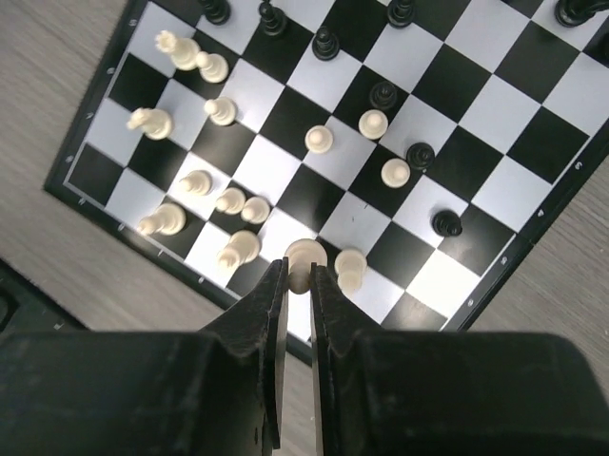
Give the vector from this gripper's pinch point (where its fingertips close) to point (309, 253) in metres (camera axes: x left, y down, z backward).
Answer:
(-0.004, -0.007, -0.015)

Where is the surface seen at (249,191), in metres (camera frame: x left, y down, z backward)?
(0.034, -0.022, -0.226)

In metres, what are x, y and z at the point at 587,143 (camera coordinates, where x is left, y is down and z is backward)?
(-0.152, -0.045, -0.198)

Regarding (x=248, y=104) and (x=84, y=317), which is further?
(x=84, y=317)

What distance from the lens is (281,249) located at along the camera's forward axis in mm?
230

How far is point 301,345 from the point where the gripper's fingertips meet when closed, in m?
0.107

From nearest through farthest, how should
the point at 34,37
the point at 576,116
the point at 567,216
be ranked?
the point at 576,116, the point at 567,216, the point at 34,37

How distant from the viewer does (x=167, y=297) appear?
26.4cm

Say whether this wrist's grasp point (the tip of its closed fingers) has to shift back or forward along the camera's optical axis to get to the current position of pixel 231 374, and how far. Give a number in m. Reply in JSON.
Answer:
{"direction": "back", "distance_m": 0.104}

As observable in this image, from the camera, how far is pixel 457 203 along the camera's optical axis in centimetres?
21.2

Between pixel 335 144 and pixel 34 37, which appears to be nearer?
pixel 335 144

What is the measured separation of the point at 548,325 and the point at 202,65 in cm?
25.8

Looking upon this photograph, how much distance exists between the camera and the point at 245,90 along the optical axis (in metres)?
0.217

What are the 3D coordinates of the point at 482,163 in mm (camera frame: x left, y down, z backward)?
(-99, -36, -207)

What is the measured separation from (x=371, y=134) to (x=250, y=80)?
0.077 metres

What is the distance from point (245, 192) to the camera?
22.7 cm

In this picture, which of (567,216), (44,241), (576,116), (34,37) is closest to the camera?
(576,116)

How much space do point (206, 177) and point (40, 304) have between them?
17.3 cm

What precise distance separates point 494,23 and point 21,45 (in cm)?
29.4

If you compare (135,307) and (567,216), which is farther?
(135,307)

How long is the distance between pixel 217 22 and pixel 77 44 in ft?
0.345

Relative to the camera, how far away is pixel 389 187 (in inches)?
8.48

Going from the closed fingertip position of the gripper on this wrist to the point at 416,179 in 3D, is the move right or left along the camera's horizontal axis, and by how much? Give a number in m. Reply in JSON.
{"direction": "right", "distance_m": 0.066}

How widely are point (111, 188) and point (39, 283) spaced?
10.7 cm

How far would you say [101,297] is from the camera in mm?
271

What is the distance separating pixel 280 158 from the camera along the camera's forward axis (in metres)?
0.221

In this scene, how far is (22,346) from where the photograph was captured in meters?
0.033
